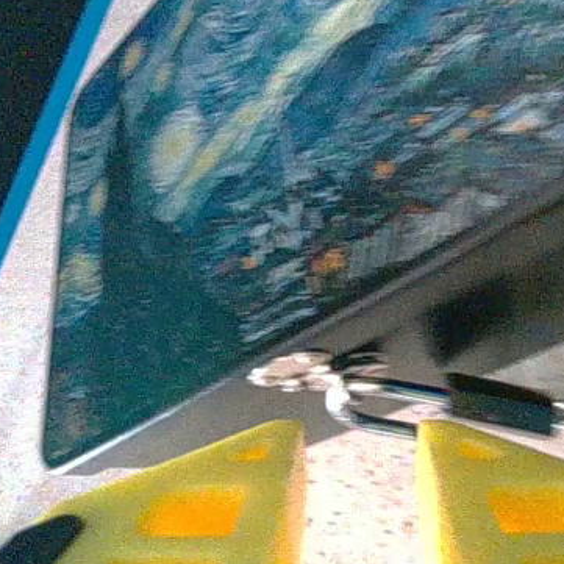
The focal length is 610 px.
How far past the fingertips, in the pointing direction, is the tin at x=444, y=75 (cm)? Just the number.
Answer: 6.6
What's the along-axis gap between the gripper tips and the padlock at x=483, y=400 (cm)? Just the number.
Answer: 5.3
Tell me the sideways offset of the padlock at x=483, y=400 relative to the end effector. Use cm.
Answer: right 3.2
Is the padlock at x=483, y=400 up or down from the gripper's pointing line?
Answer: down
